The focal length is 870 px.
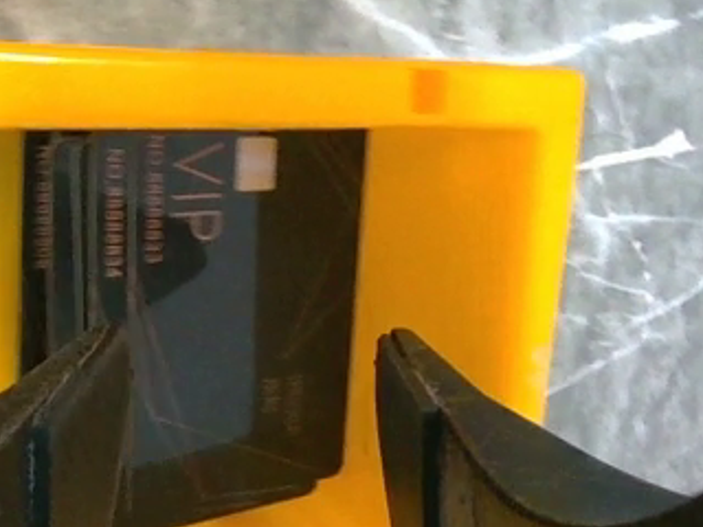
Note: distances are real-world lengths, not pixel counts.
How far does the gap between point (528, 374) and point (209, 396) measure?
70mm

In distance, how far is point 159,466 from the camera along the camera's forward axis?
0.616ft

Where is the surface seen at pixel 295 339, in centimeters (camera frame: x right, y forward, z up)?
(-1.3, 19.0, -1.7)

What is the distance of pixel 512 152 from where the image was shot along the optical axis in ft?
0.505

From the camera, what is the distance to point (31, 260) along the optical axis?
0.173 meters

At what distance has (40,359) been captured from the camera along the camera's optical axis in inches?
6.99

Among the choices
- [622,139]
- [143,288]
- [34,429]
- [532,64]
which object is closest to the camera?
[34,429]

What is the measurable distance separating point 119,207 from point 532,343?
8.4cm

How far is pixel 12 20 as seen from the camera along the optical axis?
16.8 centimetres

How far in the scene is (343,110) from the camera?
125 millimetres

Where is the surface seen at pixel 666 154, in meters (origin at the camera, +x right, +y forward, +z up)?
(0.104, 0.294, 0.036)

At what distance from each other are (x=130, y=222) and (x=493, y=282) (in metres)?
0.072

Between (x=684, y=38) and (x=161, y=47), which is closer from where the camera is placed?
(x=161, y=47)

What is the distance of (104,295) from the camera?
0.174 meters

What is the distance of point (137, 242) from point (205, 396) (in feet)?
0.124

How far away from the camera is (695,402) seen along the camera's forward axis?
0.338m

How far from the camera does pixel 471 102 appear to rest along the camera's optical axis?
5.43 inches

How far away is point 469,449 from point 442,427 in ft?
0.042

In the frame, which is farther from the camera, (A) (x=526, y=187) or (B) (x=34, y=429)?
(A) (x=526, y=187)

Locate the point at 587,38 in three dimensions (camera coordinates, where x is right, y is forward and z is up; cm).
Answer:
(7.0, 26.1, 6.7)

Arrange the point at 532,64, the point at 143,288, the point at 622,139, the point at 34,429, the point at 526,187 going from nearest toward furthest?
the point at 34,429 < the point at 526,187 < the point at 143,288 < the point at 532,64 < the point at 622,139

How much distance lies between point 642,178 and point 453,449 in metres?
0.220

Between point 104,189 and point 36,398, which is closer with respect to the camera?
point 36,398
